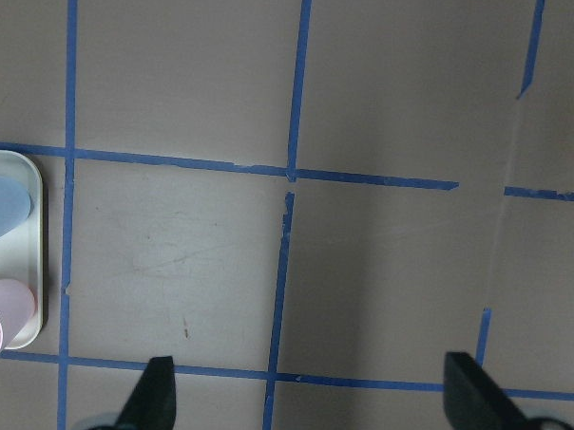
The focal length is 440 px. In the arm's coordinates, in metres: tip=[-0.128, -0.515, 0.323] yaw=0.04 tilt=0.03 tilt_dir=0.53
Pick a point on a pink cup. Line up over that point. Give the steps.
Pink cup: at (0, 306)
Going straight down, the gripper lands at: (278, 227)
Offset right in the image ~ -0.276 m
Offset up in the image ~ -0.060 m
Image right, in the arm's axes = (cos(yaw), sin(yaw)) = (cos(0.04), sin(0.04)) = (0.999, 0.040)
Image up, in the arm's axes = (-sin(yaw), cos(yaw)) = (-0.040, 0.999)
Move = offset right * image right + offset up * image up = -0.276 * (0.999, 0.040) + (-0.060) * (-0.040, 0.999) = (-0.273, -0.071) m
New position = tip + move = (-0.128, -0.515) + (-0.273, -0.071) = (-0.401, -0.586) m
Distance to move = sqrt((-0.273)**2 + (-0.071)**2) = 0.282 m
Lined up before the move (within 0.02 m)? 0.282 >= 0.02, so no
